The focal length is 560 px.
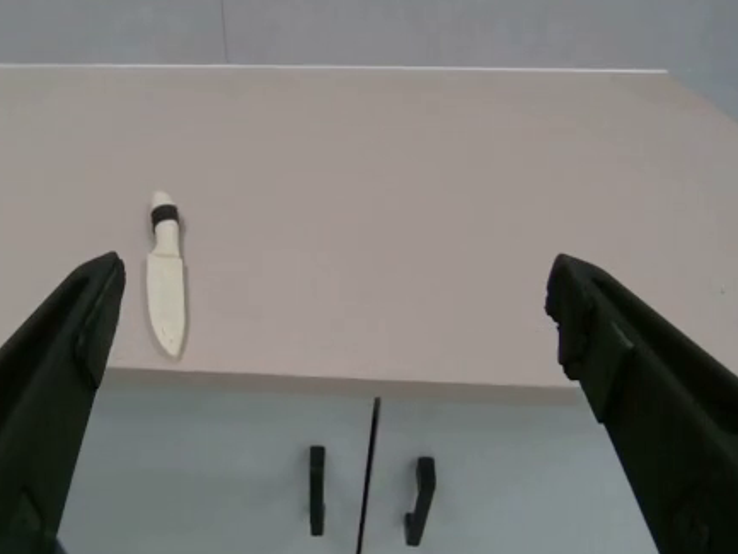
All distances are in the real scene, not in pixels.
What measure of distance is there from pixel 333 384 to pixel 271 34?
22.15 inches

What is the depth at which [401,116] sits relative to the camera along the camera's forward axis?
63.1cm

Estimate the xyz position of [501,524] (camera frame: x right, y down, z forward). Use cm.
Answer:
(10.8, 20.4, 46.9)

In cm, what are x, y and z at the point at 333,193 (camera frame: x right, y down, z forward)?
(-3.3, -7.5, 49.6)

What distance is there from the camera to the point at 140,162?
52.1cm

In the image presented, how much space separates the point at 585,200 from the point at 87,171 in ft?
1.499

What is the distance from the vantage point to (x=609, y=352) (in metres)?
0.105

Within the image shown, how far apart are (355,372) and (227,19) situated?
0.578 metres

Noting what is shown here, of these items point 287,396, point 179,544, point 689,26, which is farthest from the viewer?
point 689,26

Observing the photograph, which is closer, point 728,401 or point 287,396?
point 728,401

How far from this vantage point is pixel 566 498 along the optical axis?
44.3cm

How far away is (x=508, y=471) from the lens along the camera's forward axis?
0.418 meters

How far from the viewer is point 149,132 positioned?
0.571 meters

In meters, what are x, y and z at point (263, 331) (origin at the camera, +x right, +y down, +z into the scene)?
(-0.070, 0.036, 0.361)

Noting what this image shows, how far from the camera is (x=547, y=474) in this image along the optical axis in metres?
0.420

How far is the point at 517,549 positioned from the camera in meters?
0.498

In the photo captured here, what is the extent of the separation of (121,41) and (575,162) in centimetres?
59.9

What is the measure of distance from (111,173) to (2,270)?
152 millimetres

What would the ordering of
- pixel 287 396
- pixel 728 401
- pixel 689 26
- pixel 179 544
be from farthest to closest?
pixel 689 26 > pixel 179 544 > pixel 287 396 > pixel 728 401

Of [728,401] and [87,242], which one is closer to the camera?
[728,401]

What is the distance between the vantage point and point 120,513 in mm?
471

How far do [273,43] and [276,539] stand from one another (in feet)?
1.995
